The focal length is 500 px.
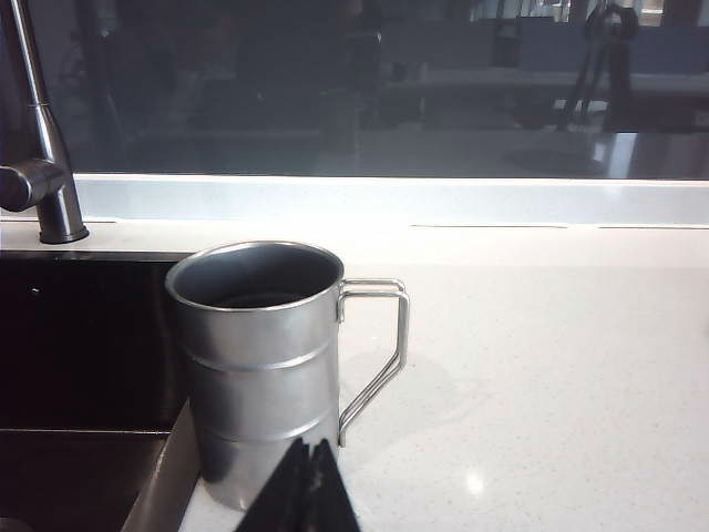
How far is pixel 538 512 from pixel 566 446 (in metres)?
0.053

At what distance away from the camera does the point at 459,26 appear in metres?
0.553

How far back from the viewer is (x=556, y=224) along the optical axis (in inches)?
24.41

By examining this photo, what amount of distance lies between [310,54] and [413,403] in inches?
16.49

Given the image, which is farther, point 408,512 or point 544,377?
point 544,377

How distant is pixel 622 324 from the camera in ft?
1.317

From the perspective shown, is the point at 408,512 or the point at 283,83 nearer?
the point at 408,512

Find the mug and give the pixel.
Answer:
[260, 366]

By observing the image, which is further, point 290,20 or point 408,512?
point 290,20

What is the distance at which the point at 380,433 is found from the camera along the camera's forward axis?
0.280 m

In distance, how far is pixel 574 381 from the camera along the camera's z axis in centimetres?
32.8

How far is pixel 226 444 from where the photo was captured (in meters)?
0.218

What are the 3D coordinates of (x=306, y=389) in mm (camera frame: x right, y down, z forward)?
(-23, 53, 214)

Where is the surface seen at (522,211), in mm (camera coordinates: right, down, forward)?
(196, -65, 613)

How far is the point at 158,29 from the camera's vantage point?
1.805ft

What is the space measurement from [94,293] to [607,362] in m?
0.461

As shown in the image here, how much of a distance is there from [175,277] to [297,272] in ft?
0.202

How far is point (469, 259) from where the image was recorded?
0.521m
